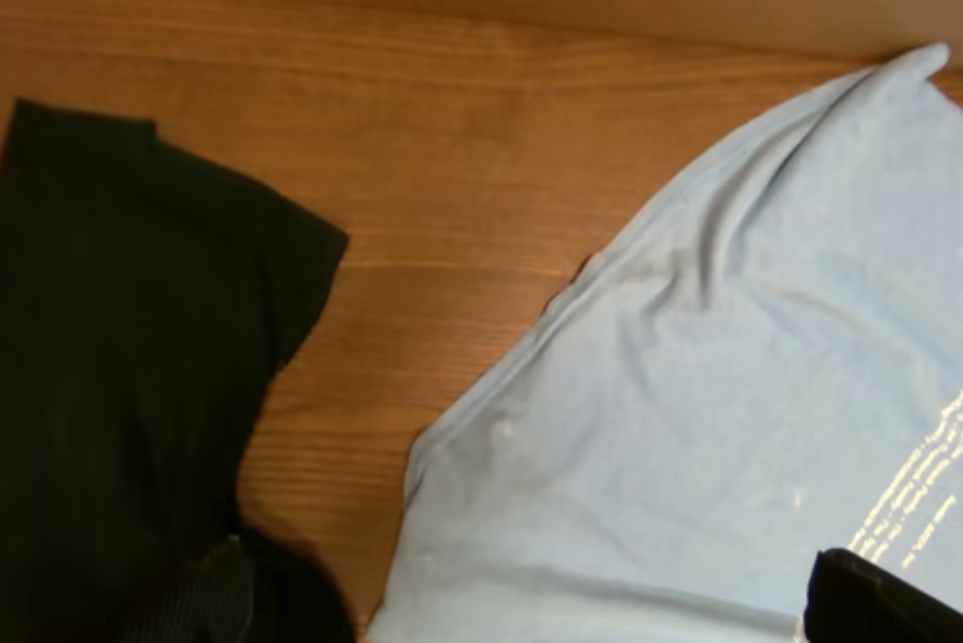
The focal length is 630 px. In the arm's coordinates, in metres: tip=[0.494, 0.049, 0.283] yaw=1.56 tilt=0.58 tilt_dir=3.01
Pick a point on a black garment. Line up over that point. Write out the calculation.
Black garment: at (159, 269)
Where the gripper would land: (491, 458)
Error right in the image: about -0.198 m
Error up in the image: about 0.108 m
Image right, in the arm's axes = (cos(yaw), sin(yaw)) = (cos(1.56), sin(1.56)) = (0.011, 1.000)
Image up, in the arm's axes = (-sin(yaw), cos(yaw)) = (-1.000, 0.011)
Move = error right * image right + error up * image up = -0.198 * (0.011, 1.000) + 0.108 * (-1.000, 0.011) = (-0.110, -0.197) m
New position = tip + move = (0.494, 0.049) + (-0.110, -0.197) = (0.384, -0.148) m
Length of the move = sqrt((-0.110)^2 + (-0.197)^2) = 0.226 m
Lined up already (within 0.02 m)? 0.226 >= 0.02, so no
